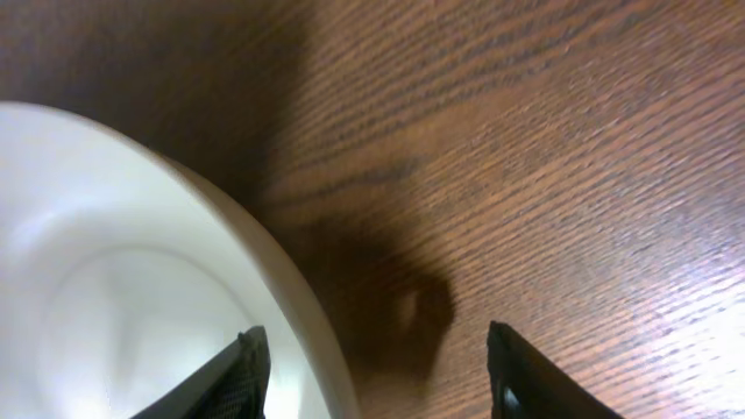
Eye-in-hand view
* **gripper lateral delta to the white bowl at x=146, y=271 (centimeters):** 8 left
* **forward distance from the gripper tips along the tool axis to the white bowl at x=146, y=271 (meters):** 0.05
